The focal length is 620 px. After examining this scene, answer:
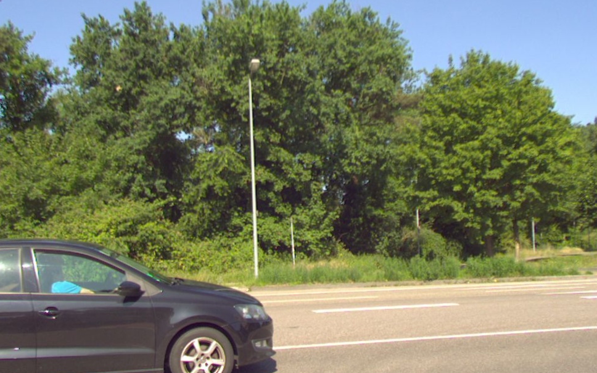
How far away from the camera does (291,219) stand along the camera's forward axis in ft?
113

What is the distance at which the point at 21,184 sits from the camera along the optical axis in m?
25.5

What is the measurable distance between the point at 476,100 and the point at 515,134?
220cm

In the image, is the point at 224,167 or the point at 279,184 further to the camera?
the point at 279,184

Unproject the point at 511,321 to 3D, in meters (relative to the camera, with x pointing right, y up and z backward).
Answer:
(3.30, -2.05, -9.72)

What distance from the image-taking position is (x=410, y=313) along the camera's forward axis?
1071 cm

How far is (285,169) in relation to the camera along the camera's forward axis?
37327 mm

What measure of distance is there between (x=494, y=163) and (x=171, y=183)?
1661 cm

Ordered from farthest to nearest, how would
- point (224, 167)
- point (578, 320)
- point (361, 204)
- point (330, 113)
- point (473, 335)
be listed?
point (361, 204) → point (330, 113) → point (224, 167) → point (578, 320) → point (473, 335)

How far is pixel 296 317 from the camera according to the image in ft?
34.1

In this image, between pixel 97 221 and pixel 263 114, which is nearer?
pixel 97 221

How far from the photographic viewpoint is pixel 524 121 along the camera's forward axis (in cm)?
2568

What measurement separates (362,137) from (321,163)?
2.61 metres

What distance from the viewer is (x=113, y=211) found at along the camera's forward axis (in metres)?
24.5

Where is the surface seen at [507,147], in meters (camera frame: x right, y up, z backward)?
(8.59, 1.53, -26.33)

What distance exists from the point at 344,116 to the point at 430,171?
8195 mm

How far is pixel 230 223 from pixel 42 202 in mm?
10051

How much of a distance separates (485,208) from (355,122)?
10.2m

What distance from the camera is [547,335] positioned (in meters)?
8.37

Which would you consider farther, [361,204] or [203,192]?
[361,204]

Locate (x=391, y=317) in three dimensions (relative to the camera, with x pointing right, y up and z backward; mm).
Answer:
(1553, -2136, -10298)

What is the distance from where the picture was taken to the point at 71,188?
2647 cm

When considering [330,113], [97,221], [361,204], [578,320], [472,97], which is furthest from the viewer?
[361,204]
